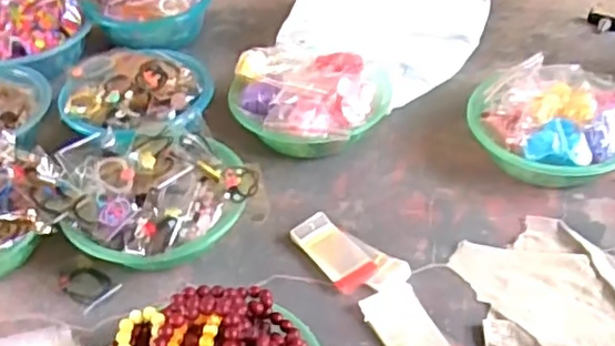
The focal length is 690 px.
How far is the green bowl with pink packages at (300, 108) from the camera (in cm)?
102.5
